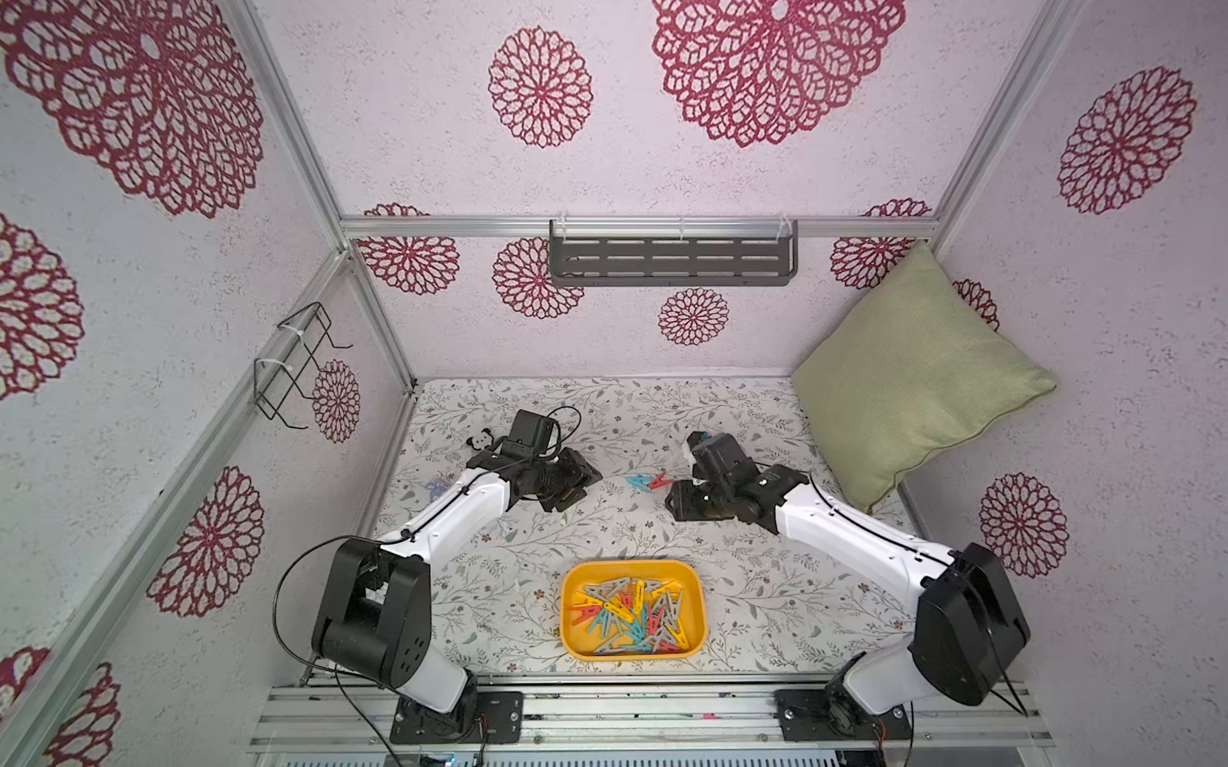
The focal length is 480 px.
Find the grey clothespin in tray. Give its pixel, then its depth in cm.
(610, 649), 81.2 cm
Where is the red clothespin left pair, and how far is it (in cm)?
(587, 612), 84.7 cm
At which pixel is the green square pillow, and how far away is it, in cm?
(911, 378), 87.0 cm
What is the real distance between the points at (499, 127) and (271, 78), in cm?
34.9
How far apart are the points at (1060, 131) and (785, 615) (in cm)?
87.9
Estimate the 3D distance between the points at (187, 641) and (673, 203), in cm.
104.2
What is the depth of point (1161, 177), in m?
0.590
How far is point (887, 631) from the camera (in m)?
0.846
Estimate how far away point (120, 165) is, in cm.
54.1
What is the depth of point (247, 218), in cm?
73.2
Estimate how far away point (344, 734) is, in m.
0.744
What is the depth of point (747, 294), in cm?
111.2
